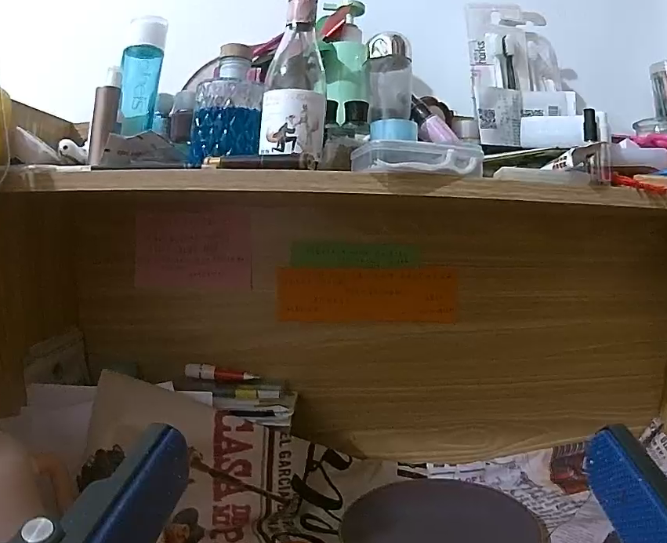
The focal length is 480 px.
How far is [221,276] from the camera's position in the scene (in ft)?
1.77

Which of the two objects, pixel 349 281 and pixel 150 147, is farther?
pixel 349 281

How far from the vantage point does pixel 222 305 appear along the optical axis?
0.54 m

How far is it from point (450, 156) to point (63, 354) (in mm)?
462

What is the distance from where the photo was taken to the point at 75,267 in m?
0.53

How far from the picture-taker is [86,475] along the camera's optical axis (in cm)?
38.1

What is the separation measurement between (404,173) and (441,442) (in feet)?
1.22

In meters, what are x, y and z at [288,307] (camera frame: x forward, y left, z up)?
(0.543, 0.051, -0.040)

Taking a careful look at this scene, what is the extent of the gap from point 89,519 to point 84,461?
0.39m

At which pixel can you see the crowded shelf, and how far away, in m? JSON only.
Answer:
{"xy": [388, 179], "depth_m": 0.318}

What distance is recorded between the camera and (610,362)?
1.785 ft

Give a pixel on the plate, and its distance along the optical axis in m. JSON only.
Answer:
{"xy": [444, 527], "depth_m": 0.424}

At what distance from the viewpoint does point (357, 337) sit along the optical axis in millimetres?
545

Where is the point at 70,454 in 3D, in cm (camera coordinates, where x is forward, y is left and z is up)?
(38.7, 25.5, -16.8)

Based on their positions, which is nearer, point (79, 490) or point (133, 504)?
point (133, 504)

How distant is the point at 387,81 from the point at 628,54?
38.8cm

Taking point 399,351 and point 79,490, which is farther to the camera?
point 399,351

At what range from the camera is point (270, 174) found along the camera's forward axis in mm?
320

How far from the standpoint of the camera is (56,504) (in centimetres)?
34.5
